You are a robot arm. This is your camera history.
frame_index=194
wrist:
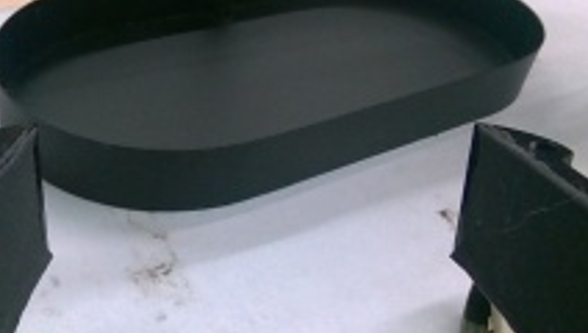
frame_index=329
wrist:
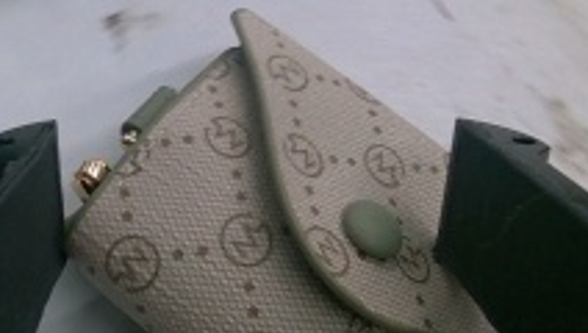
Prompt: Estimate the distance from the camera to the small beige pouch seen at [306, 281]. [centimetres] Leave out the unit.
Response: 9.4

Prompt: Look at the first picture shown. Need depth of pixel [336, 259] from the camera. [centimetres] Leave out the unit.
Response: 22.3

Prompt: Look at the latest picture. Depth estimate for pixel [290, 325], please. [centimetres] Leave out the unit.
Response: 9.1

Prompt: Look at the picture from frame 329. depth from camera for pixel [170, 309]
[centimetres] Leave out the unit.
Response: 9.8

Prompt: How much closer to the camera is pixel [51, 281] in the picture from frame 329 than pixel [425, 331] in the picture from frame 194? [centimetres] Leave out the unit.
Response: 11.9

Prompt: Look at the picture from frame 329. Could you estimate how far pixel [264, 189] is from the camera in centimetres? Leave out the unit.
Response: 9.8

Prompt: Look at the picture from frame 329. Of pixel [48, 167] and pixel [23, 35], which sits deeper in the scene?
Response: pixel [23, 35]

